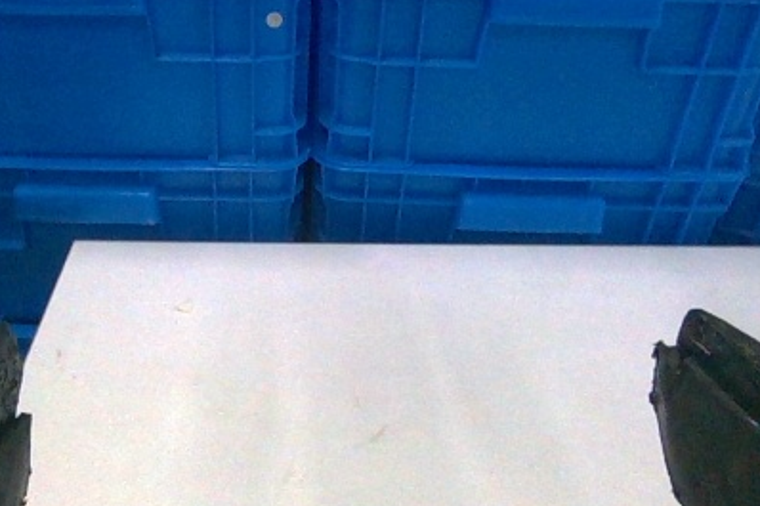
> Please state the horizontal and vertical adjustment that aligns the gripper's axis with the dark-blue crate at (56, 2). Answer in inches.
5.6 in to the left, 3.0 in down.
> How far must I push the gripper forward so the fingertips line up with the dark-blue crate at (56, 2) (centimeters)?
Roughly 38.3 cm.
